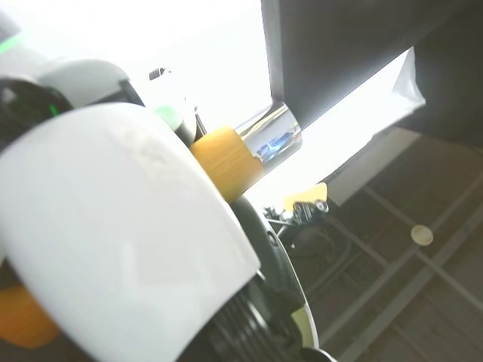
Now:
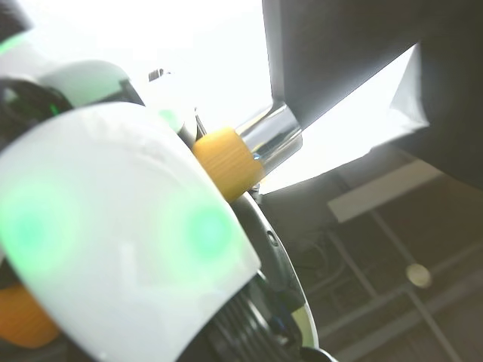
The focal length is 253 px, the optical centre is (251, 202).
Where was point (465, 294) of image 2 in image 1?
[465, 241]
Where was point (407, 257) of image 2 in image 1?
[407, 222]
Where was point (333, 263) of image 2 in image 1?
[339, 244]
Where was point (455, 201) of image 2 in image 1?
[435, 157]
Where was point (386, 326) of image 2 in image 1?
[404, 290]
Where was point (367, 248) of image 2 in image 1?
[367, 222]
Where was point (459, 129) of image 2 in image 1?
[450, 97]
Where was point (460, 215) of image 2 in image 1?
[442, 169]
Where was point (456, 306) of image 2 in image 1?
[461, 254]
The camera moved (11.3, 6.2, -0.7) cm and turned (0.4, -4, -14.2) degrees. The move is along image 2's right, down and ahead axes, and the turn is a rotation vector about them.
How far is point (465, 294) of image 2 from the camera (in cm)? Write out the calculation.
Same point in image 1: (465, 241)
Lens distortion: too large to triangulate
Depth by eye ~ 204.5 cm
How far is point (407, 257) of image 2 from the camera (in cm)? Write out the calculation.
Same point in image 1: (407, 222)
Lens distortion: too large to triangulate
Depth by eye ~ 217.1 cm
